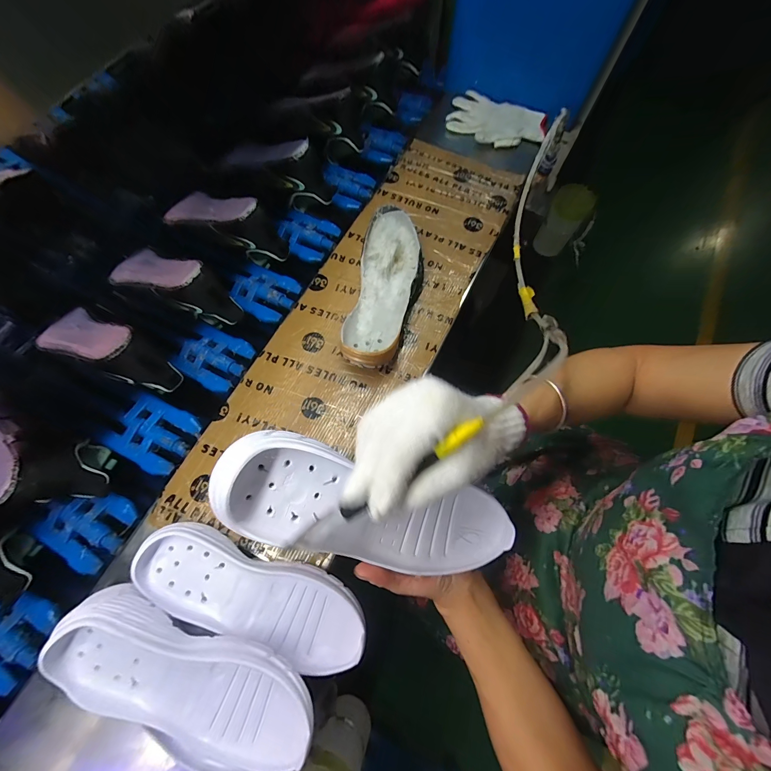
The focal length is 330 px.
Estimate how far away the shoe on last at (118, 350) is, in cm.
46.3
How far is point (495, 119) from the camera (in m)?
0.643
